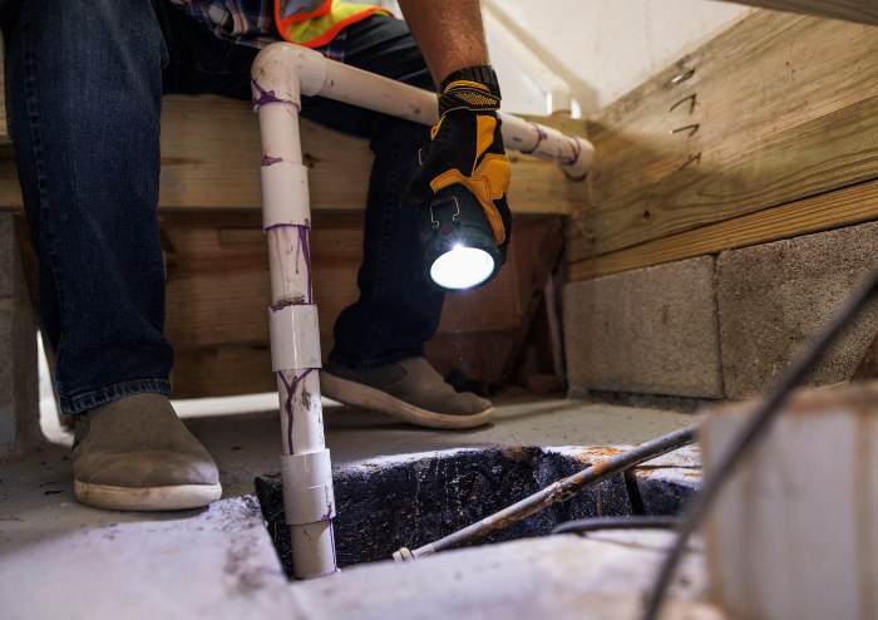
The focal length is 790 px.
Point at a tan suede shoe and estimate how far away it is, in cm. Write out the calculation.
Location: (407, 394)
Endpoints: (320, 375), (494, 412)
Apparent size = sqrt((494 - 320)^2 + (412 - 375)^2) = 178 px
True size: about 29.0 cm
Distance from the camera = focal length * true size / apparent size = 790 * 29.0 / 178 = 128.7 cm
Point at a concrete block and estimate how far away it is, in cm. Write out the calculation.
Location: (645, 331)
Endpoints: (565, 338), (716, 325)
Apparent size = sqrt((716 - 565)^2 + (338 - 325)^2) = 152 px
True size: about 26.9 cm
Distance from the camera = focal length * true size / apparent size = 790 * 26.9 / 152 = 139.8 cm
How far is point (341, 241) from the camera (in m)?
1.599
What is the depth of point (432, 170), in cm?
97.9
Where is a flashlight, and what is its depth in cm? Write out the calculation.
Location: (457, 241)
Endpoints: (447, 187), (467, 288)
Apparent size = sqrt((467 - 447)^2 + (288 - 187)^2) = 103 px
True size: about 12.8 cm
Distance from the camera = focal length * true size / apparent size = 790 * 12.8 / 103 = 98.2 cm
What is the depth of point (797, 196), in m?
1.090
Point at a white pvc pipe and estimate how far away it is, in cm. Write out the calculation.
Location: (294, 261)
Endpoints: (294, 574), (358, 69)
Apparent size = sqrt((358 - 294)^2 + (574 - 69)^2) = 509 px
True size: about 62.3 cm
Distance from the camera = focal length * true size / apparent size = 790 * 62.3 / 509 = 96.7 cm
